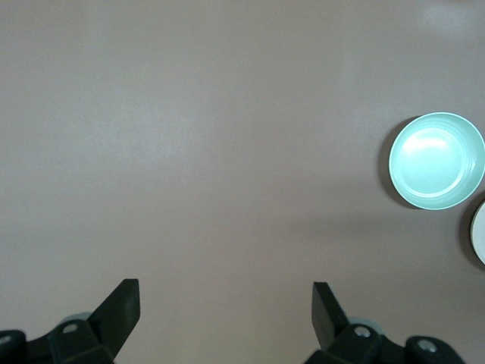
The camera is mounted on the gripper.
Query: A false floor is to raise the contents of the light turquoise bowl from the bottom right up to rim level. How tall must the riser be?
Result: 17 millimetres.
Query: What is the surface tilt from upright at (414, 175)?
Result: 88 deg.
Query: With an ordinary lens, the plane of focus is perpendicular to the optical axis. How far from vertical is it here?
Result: 85 deg.
